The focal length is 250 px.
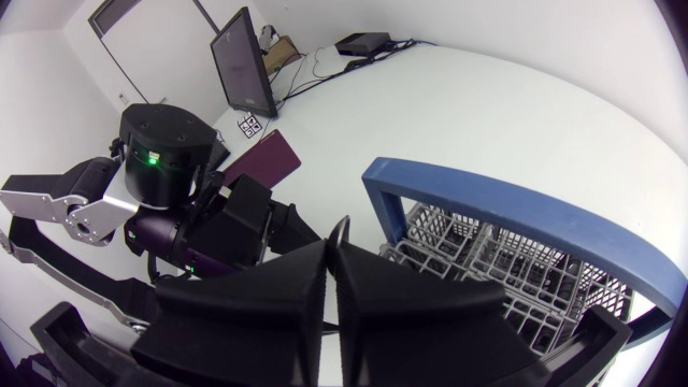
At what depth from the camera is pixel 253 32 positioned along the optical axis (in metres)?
0.606

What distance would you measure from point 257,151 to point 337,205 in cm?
37.6

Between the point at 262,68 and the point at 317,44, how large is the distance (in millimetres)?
974

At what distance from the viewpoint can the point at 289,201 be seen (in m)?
0.476

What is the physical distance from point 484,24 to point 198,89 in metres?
2.312

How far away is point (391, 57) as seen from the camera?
72.3 centimetres

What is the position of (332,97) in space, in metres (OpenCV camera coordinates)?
(-0.005, -0.248, 0.695)

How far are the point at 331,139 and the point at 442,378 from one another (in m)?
0.540

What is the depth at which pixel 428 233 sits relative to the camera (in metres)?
0.178

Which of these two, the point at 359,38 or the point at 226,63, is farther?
the point at 226,63

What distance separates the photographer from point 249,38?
612 millimetres

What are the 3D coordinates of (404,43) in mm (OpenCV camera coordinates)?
(246, -481, 734)

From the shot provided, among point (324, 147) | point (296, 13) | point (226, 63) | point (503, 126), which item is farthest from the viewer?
point (296, 13)

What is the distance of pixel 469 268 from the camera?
0.142 m

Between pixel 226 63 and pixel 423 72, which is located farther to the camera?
pixel 226 63

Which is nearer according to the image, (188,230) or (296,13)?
(188,230)

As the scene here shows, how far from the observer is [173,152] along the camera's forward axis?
4.92 inches

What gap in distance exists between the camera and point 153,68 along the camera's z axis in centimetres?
162.8

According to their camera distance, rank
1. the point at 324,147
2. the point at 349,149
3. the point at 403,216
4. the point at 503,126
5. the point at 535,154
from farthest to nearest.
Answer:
1. the point at 324,147
2. the point at 349,149
3. the point at 503,126
4. the point at 535,154
5. the point at 403,216

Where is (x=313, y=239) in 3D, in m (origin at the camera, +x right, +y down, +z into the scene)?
(-0.021, 0.058, 0.238)

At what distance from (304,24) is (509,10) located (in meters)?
1.348

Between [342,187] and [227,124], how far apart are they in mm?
832

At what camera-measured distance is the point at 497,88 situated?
0.413 m
